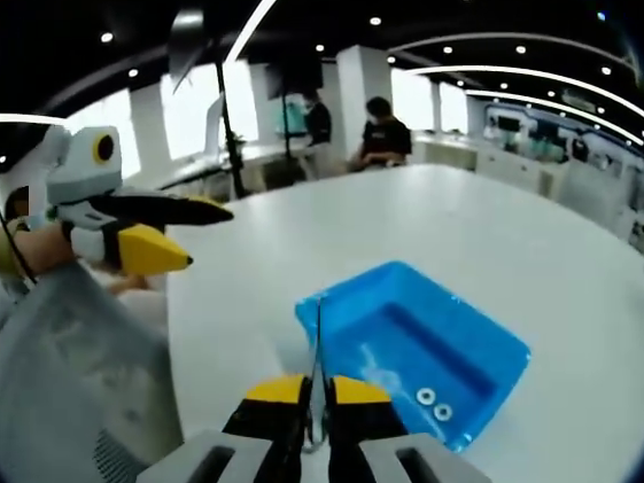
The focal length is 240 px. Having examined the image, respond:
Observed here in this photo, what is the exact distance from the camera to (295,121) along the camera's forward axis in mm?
1641

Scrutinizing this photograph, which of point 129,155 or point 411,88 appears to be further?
point 411,88

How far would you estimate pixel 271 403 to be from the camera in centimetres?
6.9

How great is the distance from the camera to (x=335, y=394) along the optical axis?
82 millimetres

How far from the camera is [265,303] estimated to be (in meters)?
0.283

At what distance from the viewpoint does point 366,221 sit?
476mm

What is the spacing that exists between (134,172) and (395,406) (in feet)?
14.240

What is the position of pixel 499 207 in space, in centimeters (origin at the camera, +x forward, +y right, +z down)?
(53.3, 48.8, -10.3)

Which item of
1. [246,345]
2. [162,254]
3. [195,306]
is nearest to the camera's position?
[162,254]

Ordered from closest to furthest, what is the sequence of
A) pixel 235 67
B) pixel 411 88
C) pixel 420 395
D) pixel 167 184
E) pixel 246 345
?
pixel 420 395, pixel 246 345, pixel 167 184, pixel 235 67, pixel 411 88

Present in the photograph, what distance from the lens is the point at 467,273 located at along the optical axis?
30.0 cm

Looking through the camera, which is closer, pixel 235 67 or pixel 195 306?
pixel 195 306

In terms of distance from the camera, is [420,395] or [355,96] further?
[355,96]

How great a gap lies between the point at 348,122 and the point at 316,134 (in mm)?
1836

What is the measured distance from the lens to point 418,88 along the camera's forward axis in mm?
4261

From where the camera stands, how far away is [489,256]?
1.086 feet

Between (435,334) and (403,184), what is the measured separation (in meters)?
0.612

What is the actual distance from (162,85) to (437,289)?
4.370 metres

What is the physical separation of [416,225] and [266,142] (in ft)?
12.875

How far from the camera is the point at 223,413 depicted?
0.153 m

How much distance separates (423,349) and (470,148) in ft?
9.839

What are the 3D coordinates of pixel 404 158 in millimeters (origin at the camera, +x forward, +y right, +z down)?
(2023, 746, -753)

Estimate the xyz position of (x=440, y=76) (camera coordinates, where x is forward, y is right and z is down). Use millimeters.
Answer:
(4331, 2841, -4017)
